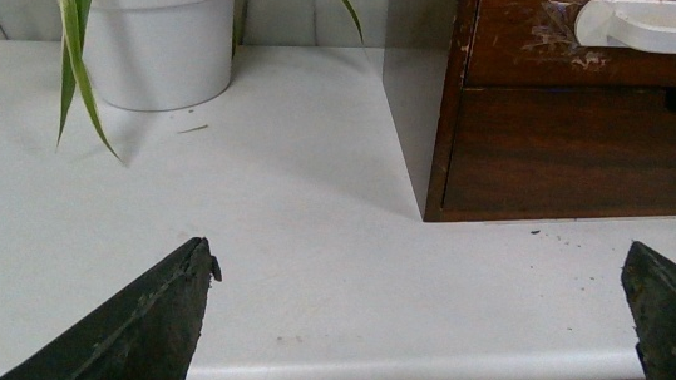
the drawer at <541, 151> lateral offset from jaws: right: 112 mm
fingertip plane to the drawer at <541, 151>: 228 mm
